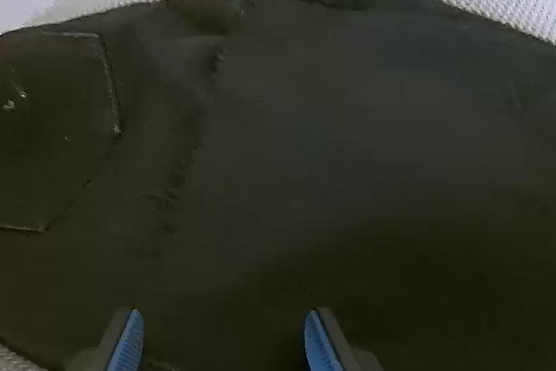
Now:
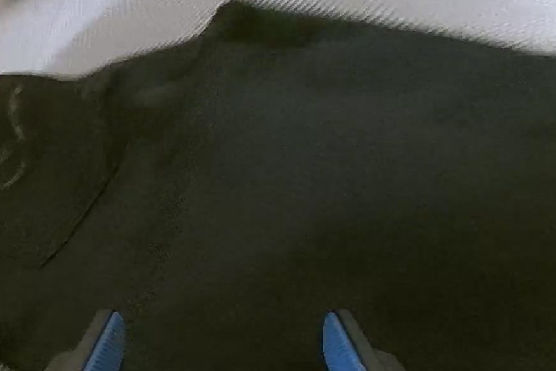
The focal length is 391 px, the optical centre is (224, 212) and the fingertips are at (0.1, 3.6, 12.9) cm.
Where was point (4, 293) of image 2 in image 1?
out of view
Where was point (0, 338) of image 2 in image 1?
out of view
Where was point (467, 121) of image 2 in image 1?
[507, 118]
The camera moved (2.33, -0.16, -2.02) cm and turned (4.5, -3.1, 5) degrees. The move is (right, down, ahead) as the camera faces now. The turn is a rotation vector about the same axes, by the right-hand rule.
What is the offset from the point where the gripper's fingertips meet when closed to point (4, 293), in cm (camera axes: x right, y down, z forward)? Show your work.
Match in image 1: out of view, so can't triangulate
Depth by eye ≈ 19.3 cm
Right of the camera ≈ -12.5 cm
Down from the camera ≈ 4.6 cm
From the fingertips = (right, down, depth) − fingertips = (-12.5, 4.6, 19.3) − (0.1, 3.6, 12.9) = (-12.6, 1.0, 6.4) cm
Between the fingers? no
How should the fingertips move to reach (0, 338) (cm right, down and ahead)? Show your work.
Match in image 1: out of view, so can't triangulate
Depth by eye ≈ 18.3 cm
Right of the camera ≈ -12.4 cm
Down from the camera ≈ 7.0 cm
From the fingertips = (right, down, depth) − fingertips = (-12.4, 7.0, 18.3) − (0.1, 3.6, 12.9) = (-12.5, 3.4, 5.4) cm
Between the fingers? no
